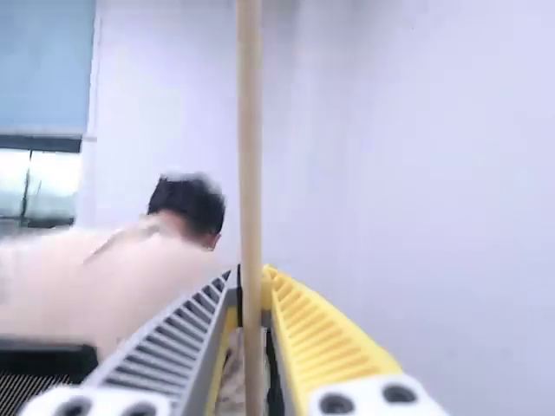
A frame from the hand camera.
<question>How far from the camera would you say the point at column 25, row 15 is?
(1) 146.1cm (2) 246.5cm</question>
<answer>2</answer>
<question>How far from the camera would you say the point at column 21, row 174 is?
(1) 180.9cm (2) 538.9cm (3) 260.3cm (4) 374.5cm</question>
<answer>3</answer>
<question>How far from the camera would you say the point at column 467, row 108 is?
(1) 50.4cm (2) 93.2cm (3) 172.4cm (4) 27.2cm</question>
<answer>2</answer>
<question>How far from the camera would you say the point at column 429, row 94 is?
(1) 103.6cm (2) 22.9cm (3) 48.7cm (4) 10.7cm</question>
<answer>1</answer>
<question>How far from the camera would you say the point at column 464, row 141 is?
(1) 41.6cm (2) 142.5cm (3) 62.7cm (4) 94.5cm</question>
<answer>4</answer>
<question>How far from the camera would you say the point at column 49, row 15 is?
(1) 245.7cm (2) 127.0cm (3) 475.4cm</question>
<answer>1</answer>
